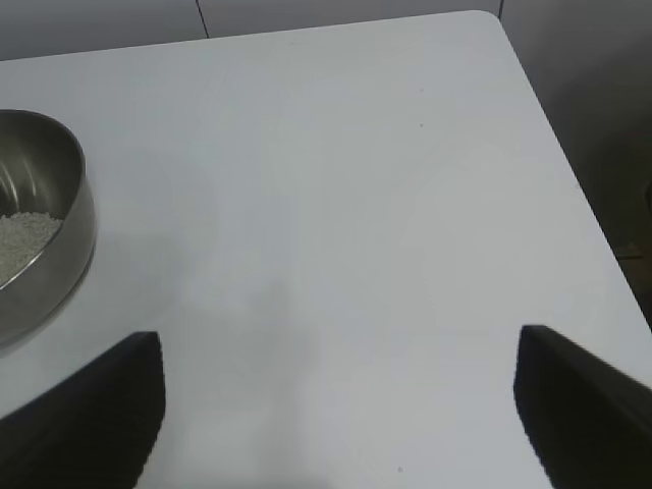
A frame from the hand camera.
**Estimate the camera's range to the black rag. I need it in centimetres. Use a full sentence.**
I'd need a view that shows the black rag, and this one doesn't.

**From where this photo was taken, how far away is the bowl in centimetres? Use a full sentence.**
Looking through the camera, the bowl is about 44.2 centimeters away.

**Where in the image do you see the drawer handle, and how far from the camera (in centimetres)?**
The camera can't see the drawer handle from here.

